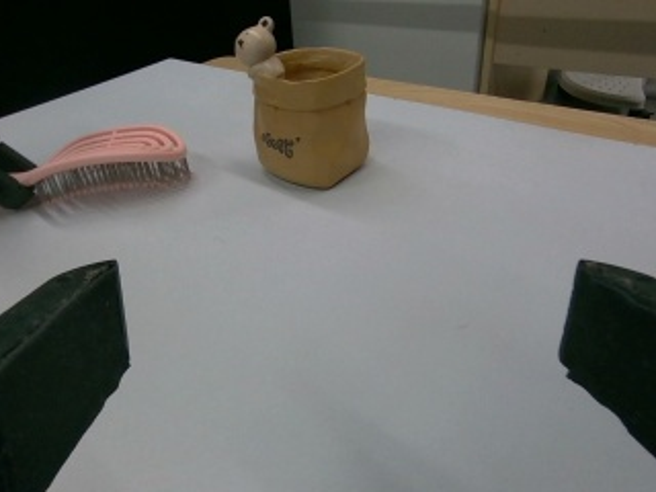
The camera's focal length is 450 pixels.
1. Can you estimate how wide the cup actually is?
approximately 7.4 cm
2. Estimate the camera's range to the hairbrush.
approximately 32.0 cm
